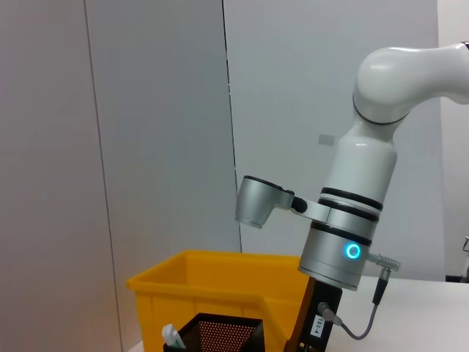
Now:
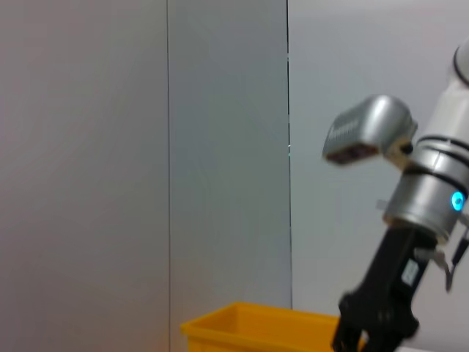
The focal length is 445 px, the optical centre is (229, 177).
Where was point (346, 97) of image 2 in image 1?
[284, 28]
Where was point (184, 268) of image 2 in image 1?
[126, 221]
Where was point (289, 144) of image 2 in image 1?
[228, 83]
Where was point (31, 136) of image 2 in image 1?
out of view
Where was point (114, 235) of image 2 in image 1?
[41, 195]
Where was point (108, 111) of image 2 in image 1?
[17, 54]
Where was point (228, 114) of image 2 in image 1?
[160, 52]
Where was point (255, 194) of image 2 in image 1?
[196, 138]
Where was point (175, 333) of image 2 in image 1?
[122, 288]
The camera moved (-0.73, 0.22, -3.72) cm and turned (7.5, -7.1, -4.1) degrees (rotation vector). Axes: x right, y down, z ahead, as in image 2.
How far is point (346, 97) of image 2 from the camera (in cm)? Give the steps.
Same point in image 1: (284, 28)
Lens distortion: small
Without the rotation = (284, 28) rotated by (-7.5, 7.1, 4.1) degrees = (347, 94)
Shift in y = 94 - 97 = -3 px, too small to triangulate
Estimated depth ~ 93.2 cm
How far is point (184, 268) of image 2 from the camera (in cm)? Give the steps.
Same point in image 1: (126, 221)
Lens distortion: small
Without the rotation = (126, 221) rotated by (-7.5, 7.1, 4.1) degrees = (176, 274)
Shift in x = 176 - 184 = -8 px, too small to triangulate
Estimated depth ~ 67.0 cm
